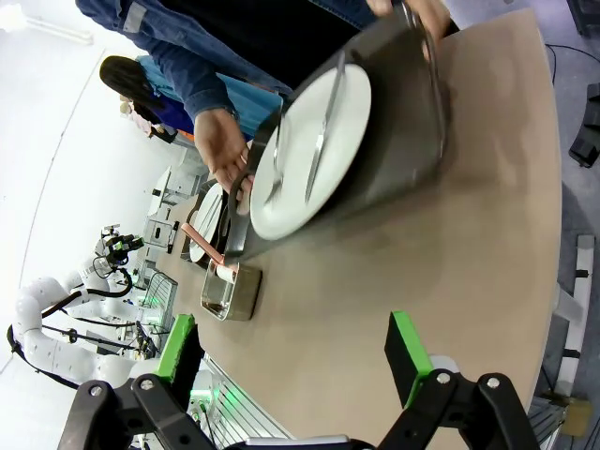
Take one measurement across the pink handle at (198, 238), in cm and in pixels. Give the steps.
True span ≈ 11.4 cm
Opposite edges: (183, 224), (223, 262)
Apparent span = √((223 − 183)² + (262 − 224)²) = 55 px
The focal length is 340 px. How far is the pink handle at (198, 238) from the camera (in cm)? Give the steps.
Depth = focal length × true span / apparent span = 340 × 11.4 / 55 = 70.5 cm
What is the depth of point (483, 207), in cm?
30.7
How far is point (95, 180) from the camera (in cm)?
438.4
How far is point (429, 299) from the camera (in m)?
0.332
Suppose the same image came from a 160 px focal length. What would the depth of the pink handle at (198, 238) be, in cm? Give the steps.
Depth = focal length × true span / apparent span = 160 × 11.4 / 55 = 33.2 cm
